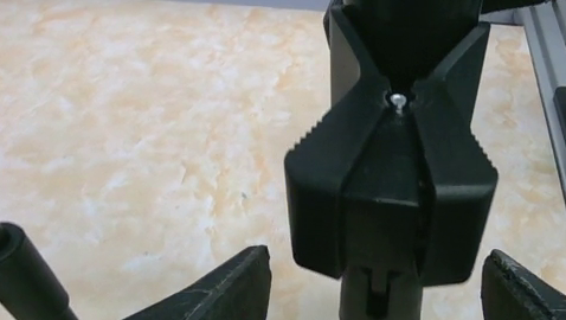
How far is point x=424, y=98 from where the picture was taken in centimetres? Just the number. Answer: 10.4
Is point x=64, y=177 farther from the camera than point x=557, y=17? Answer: no
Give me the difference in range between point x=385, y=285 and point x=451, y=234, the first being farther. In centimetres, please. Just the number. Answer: 3.3
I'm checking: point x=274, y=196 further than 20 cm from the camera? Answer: yes
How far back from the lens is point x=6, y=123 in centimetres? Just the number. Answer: 50.1
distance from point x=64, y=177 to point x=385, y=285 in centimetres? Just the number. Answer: 37.6
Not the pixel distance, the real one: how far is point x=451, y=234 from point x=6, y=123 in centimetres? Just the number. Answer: 49.7
